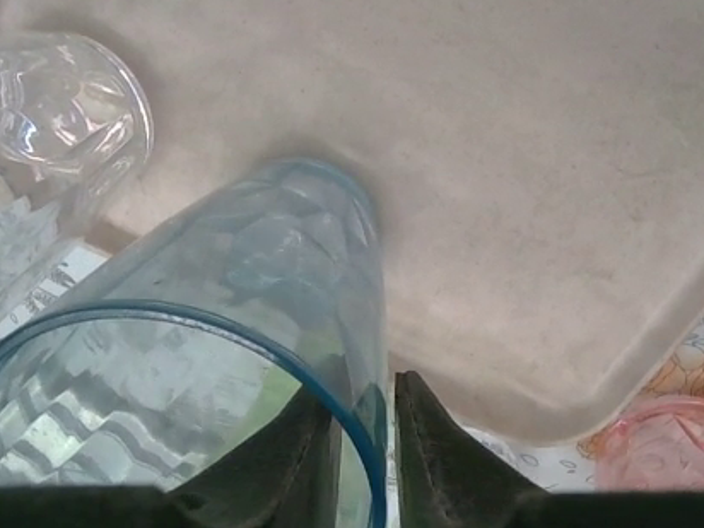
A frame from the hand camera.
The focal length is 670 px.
Point <352, 378> is how far from the camera?
12.7 cm
From this vantage point, how far off is point <385, 45>?
22.2 cm
How far away from the viewer does point <564, 28> sit?
21.1 cm
What's the range from the camera to point <250, 48>?
22.8 cm
camera distance: point <398, 286> less than point <629, 94>?
no
